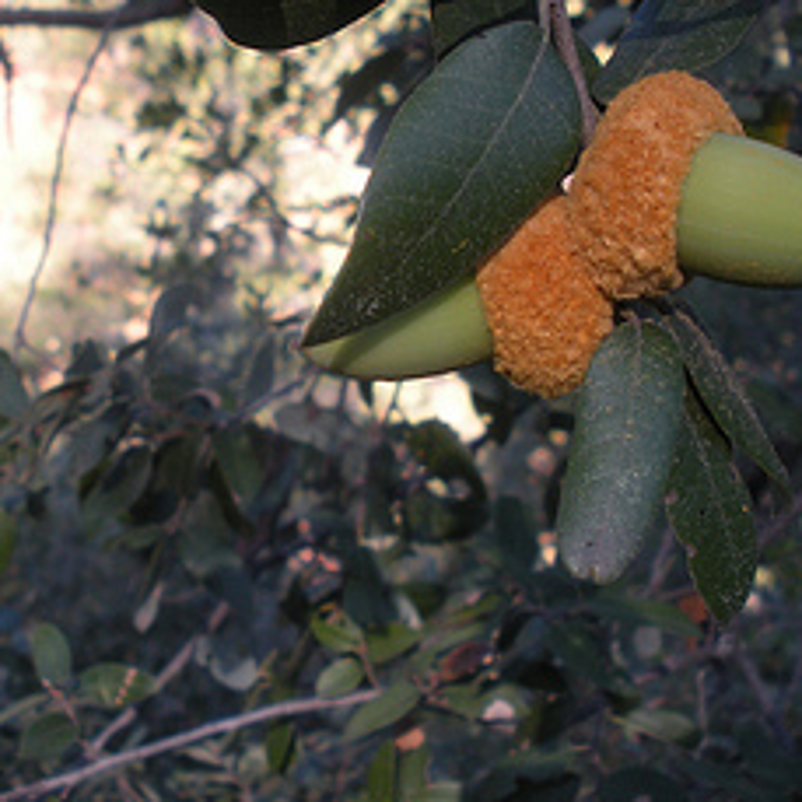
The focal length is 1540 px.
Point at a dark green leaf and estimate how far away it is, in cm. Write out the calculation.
Location: (457, 176)
Endpoints: (316, 344), (548, 47)
Apparent size = √((548 - 316)² + (344 - 47)²) = 377 px
Actual size ≈ 4.7 cm
Depth = focal length × actual size / apparent size = 1540 × 4.7 / 377 = 19.2 cm
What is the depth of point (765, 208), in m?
0.208
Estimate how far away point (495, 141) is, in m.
0.194
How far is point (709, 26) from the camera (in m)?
0.222
